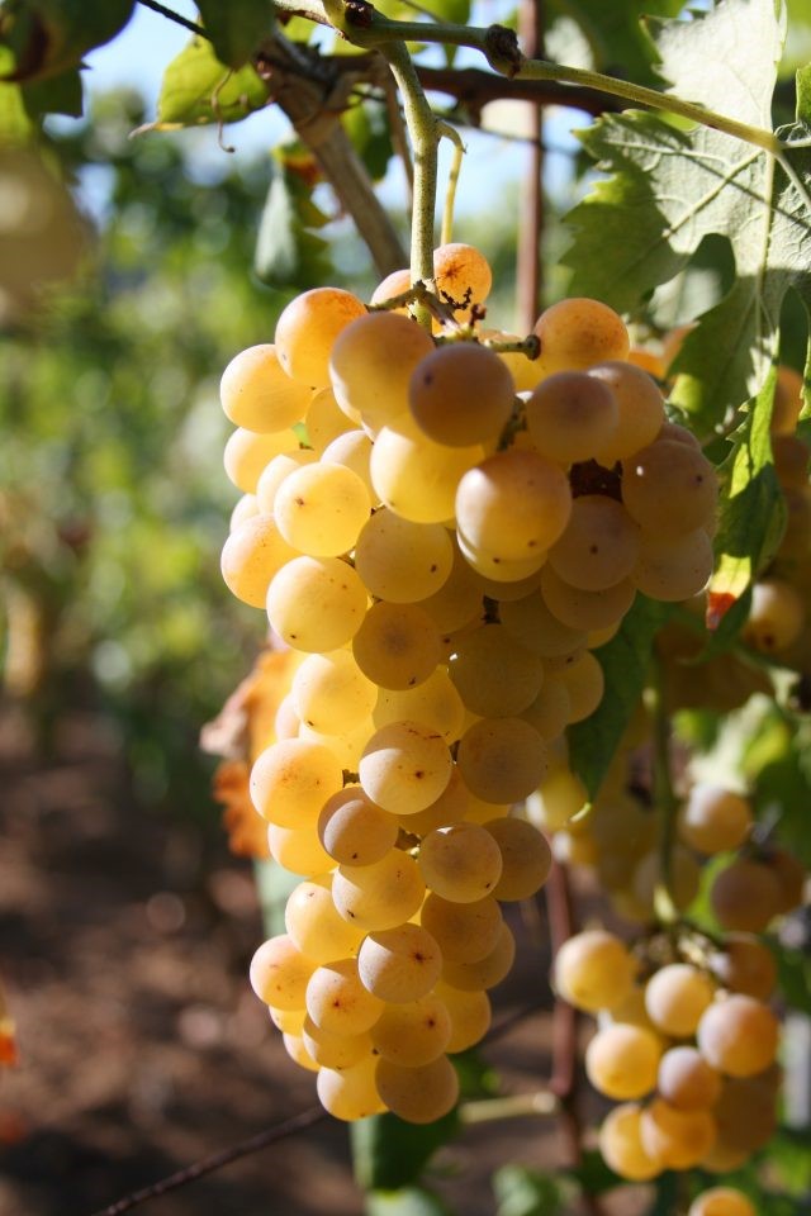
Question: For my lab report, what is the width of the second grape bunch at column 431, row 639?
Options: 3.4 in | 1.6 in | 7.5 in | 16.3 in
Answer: 3.4 in

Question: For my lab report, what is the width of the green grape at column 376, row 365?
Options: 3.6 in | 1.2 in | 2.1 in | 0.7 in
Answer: 0.7 in

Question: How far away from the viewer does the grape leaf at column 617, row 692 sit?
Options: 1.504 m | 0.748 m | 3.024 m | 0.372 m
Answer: 0.372 m

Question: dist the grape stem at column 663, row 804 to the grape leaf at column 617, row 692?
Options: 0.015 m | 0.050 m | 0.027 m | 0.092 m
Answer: 0.092 m

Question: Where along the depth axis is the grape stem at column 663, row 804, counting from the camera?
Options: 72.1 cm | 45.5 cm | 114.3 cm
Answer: 45.5 cm

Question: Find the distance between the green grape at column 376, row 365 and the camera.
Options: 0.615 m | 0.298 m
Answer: 0.298 m

